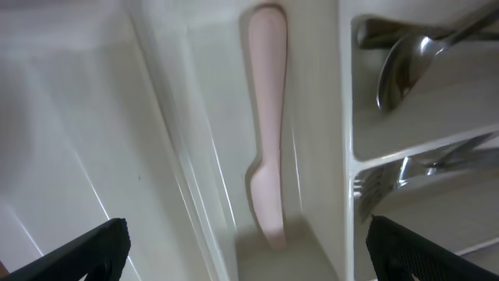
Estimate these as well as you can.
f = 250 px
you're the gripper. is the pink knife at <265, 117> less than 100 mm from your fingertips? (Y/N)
Y
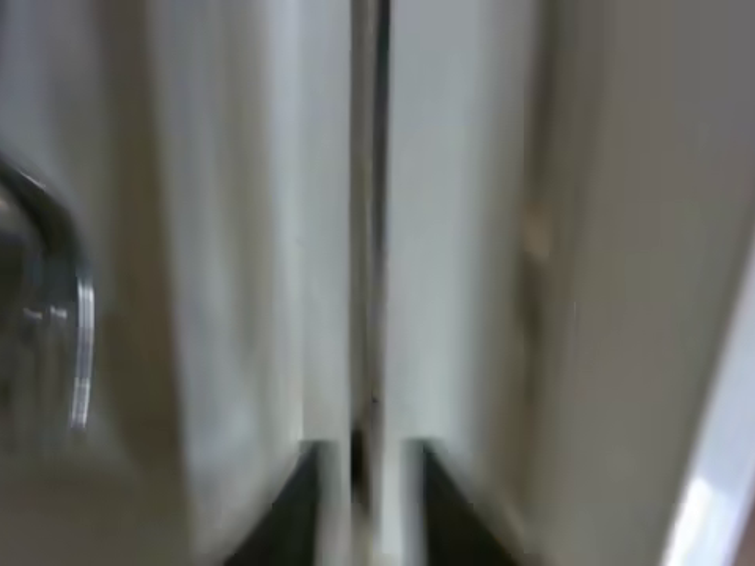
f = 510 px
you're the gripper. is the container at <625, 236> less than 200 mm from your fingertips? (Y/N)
Y
